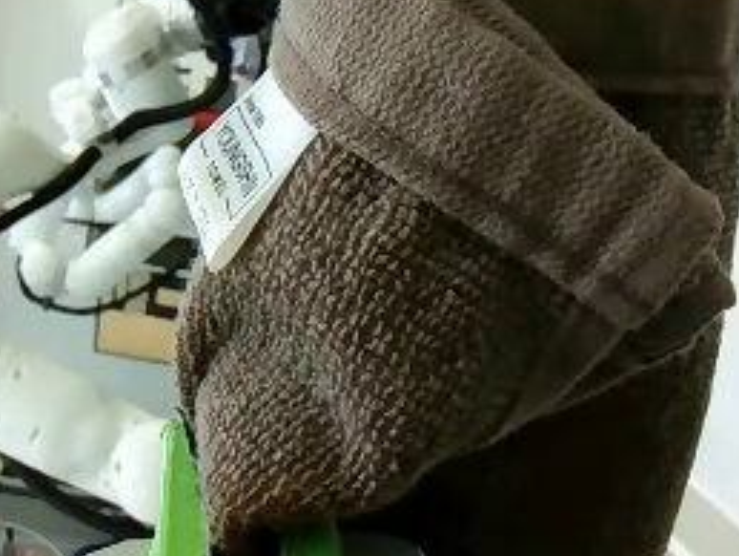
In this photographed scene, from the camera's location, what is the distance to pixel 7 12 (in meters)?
5.080

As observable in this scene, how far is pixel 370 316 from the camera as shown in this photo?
112 millimetres

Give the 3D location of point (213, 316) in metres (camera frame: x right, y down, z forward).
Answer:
(-0.018, 0.005, 0.121)

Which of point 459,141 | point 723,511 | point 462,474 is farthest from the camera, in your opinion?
point 723,511

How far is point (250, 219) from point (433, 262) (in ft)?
0.073

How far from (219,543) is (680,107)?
0.251 ft

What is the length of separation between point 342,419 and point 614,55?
0.054 m

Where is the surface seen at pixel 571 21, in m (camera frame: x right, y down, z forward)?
(0.025, -0.030, 0.121)

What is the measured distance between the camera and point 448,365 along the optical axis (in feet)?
0.369

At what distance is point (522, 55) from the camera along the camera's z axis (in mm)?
107

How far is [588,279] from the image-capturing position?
11.2 centimetres

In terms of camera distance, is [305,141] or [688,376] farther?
[688,376]

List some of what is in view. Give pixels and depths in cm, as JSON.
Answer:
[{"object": "folded brown towel", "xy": [494, 236], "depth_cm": 11.1}]

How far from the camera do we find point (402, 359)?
0.112m

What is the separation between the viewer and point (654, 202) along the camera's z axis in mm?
109

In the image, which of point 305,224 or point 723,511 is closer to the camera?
point 305,224

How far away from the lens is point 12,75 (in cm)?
515.4

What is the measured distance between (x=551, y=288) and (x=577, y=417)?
0.087ft
